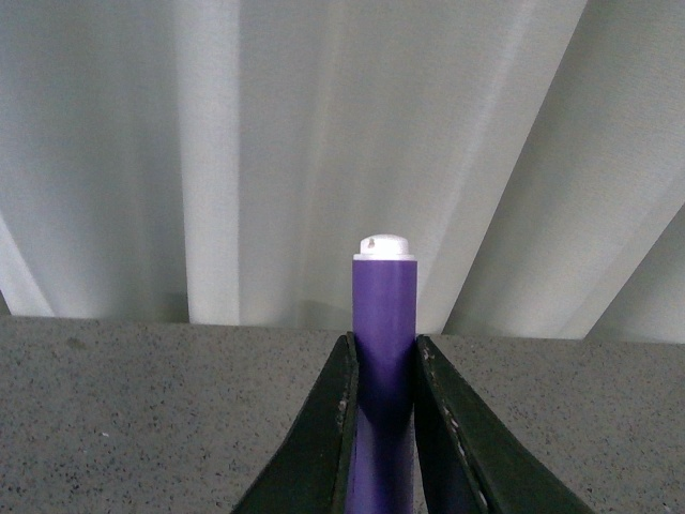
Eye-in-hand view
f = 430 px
The photo places point (389, 345) at a depth of 9 centimetres.
From the camera, point (51, 441) is more distant than point (478, 405) by 19 centimetres.
In camera coordinates, point (126, 489) has a depth of 25 centimetres.
The camera sees point (533, 116) at a depth of 29 centimetres.
Measured point to point, point (126, 489) and point (51, 441) are 6 centimetres apart.
